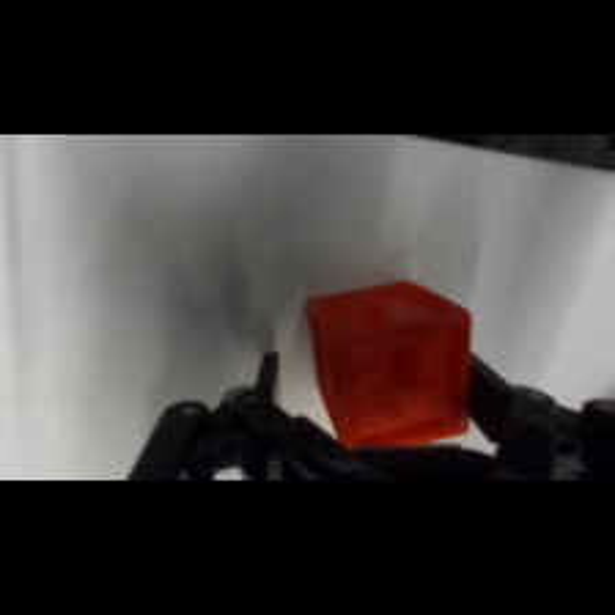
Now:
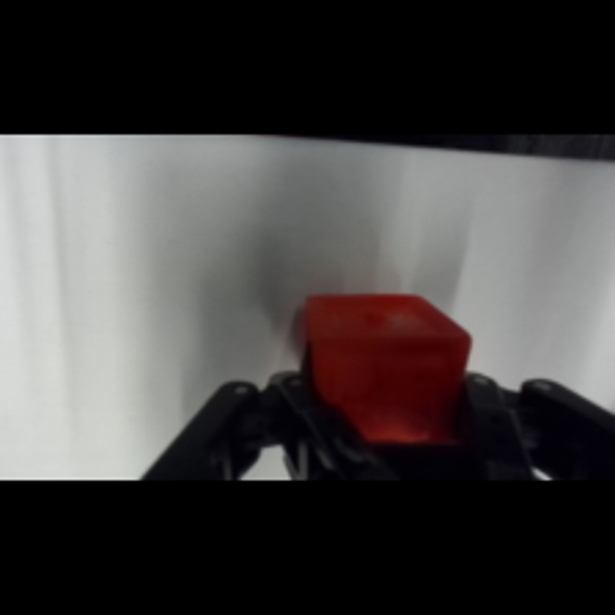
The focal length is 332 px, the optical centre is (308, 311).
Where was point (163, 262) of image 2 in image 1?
[136, 241]
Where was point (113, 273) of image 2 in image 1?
[74, 250]
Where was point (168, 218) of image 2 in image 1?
[144, 190]
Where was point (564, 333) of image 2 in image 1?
[549, 340]
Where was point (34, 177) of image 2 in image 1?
out of view
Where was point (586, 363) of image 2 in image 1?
[565, 369]
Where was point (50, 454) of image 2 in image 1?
out of view
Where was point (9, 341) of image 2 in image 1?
out of view
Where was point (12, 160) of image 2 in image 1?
out of view
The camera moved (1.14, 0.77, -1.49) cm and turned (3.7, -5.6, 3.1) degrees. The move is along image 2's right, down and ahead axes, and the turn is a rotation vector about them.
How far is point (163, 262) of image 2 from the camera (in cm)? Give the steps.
In image 1: (136, 241)
Lens distortion: small
Without the rotation = (136, 241) rotated by (-3.7, 5.6, -3.1) degrees = (174, 274)
Shift in y = 274 - 262 = 12 px
Pixels from centre = 274 - 311 = -37 px
Depth = (focal length * move down - pixels from centre * move ahead) / shift = (332 * 0.77 - (-37) * (-1.49)) / 12 = (255.64 - 55.13) / 12 = 200.51 / 12 = 16.7 cm
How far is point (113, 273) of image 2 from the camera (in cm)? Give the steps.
In image 1: (74, 250)
Lens distortion: small
Without the rotation = (74, 250) rotated by (-3.7, 5.6, -3.1) degrees = (119, 286)
Shift in y = 286 - 273 = 13 px
Pixels from centre = 286 - 311 = -25 px
Depth = (focal length * move down - pixels from centre * move ahead) / shift = (332 * 0.77 - (-25) * (-1.49)) / 13 = (255.64 - 37.25) / 13 = 218.39 / 13 = 16.8 cm
